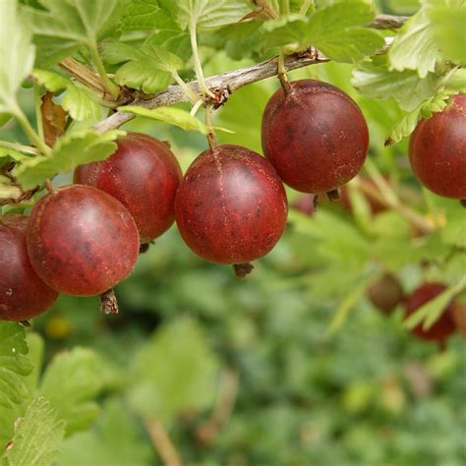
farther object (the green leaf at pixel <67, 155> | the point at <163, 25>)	the point at <163, 25>
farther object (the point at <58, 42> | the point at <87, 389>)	the point at <87, 389>
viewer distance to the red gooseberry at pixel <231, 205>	7.8 inches
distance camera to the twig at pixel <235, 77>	8.4 inches
